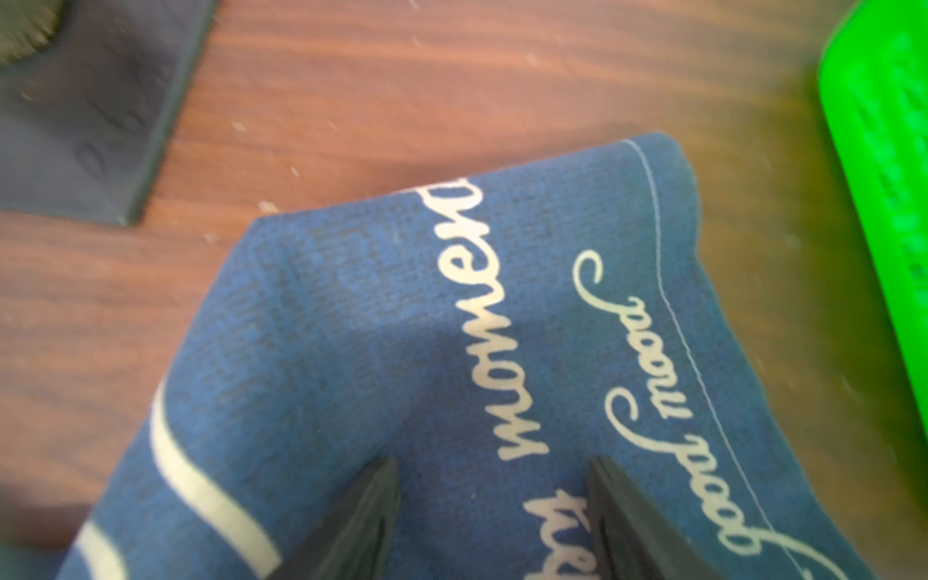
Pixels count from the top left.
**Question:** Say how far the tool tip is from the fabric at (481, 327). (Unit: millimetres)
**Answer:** About 40 mm straight-line.

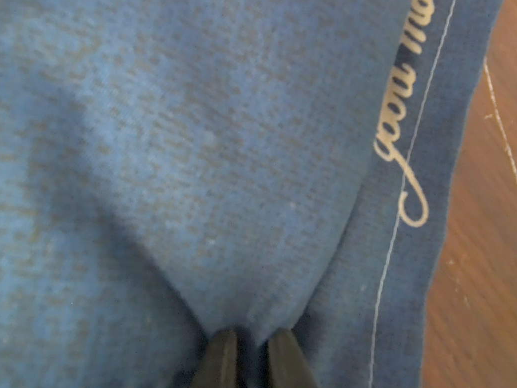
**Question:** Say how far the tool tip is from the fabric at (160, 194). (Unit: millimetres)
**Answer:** About 48 mm straight-line.

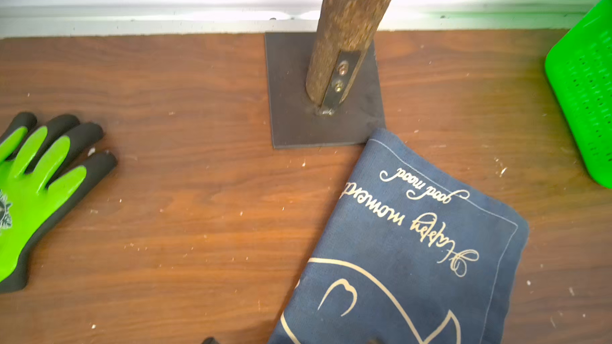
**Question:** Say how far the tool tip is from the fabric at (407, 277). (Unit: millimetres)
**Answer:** About 204 mm straight-line.

